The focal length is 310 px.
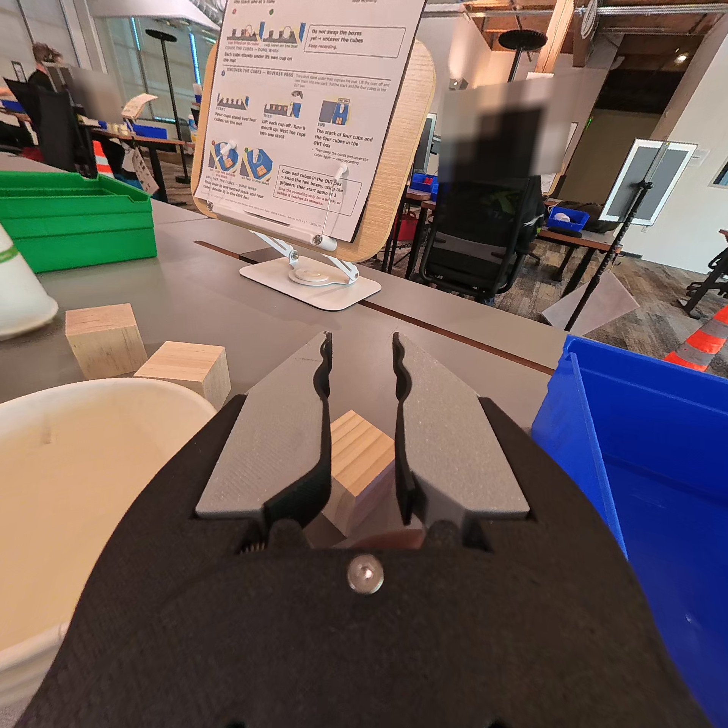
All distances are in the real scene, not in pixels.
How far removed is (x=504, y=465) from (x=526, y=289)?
3.56m

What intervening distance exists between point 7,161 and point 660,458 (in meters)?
1.91

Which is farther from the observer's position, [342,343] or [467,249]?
[467,249]

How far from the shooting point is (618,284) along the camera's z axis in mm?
1875

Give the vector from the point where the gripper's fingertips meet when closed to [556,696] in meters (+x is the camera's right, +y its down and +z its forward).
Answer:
(0.025, 0.056, -0.114)

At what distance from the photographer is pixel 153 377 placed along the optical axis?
23.4 cm

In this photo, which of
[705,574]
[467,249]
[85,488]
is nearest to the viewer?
[85,488]

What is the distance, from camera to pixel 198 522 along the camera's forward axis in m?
0.06

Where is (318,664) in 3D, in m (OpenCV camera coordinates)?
(-0.006, 0.040, 0.041)

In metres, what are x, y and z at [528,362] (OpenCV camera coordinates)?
(0.231, -0.002, 0.428)

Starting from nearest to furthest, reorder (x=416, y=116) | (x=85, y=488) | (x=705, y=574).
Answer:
(x=85, y=488), (x=705, y=574), (x=416, y=116)

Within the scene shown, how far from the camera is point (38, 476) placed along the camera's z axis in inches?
7.30

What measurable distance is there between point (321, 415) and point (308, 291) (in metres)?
0.46

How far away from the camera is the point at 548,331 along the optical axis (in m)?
0.52

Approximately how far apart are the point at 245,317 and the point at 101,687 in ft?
1.38

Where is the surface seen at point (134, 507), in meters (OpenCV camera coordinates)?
(-0.047, 0.030, 0.063)

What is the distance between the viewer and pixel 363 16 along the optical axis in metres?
0.34

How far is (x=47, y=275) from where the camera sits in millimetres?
450

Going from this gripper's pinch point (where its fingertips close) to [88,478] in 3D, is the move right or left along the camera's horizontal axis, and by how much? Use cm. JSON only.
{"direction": "left", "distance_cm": 17.4}

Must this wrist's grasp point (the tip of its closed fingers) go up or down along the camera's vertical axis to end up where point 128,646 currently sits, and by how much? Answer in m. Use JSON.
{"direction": "down", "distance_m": 0.053}

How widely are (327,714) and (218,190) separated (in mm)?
551

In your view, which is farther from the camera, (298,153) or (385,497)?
(298,153)

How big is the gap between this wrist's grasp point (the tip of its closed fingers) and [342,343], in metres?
0.25

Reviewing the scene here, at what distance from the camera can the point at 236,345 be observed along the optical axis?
36.6 cm

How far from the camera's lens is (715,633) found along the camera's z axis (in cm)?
18.5

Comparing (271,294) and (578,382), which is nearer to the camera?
(578,382)

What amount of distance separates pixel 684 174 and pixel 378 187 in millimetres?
6720
